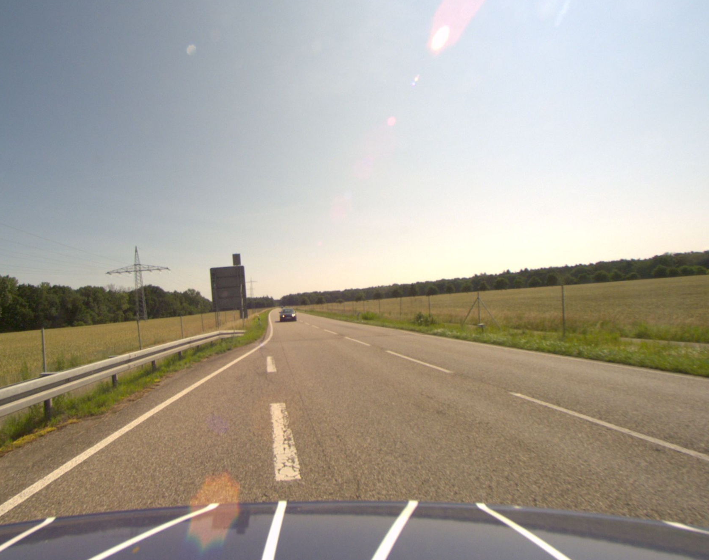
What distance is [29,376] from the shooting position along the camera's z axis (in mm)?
13492

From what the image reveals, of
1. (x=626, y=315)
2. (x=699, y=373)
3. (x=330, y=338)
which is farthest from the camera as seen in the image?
(x=626, y=315)

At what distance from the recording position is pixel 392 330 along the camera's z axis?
2471 centimetres

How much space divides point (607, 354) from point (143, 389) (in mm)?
12895

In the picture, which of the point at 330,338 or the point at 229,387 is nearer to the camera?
the point at 229,387

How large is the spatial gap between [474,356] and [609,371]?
13.5ft

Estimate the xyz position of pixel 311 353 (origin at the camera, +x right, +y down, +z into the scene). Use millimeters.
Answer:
(-1846, 2948, 15327)

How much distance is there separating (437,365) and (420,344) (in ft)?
19.8

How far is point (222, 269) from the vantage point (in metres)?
28.3

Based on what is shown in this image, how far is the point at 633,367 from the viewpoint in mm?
10266

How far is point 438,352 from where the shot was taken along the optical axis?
14894 mm

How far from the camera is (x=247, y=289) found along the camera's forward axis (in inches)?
1128

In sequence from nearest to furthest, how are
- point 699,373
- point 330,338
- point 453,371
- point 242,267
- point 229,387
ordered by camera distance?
point 229,387
point 699,373
point 453,371
point 330,338
point 242,267

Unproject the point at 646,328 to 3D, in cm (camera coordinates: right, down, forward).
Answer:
(1173, 209, 1848)

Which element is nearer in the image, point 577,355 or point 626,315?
point 577,355

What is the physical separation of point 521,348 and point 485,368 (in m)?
3.31

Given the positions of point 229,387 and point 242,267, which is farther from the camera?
point 242,267

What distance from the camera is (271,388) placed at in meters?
7.70

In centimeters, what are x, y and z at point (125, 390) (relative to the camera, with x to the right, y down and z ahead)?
(-456, 218, 684)

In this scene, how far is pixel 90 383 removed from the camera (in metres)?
5.31

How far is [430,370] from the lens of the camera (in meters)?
11.1

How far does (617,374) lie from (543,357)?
242 cm

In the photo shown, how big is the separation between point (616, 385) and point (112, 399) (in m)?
9.97
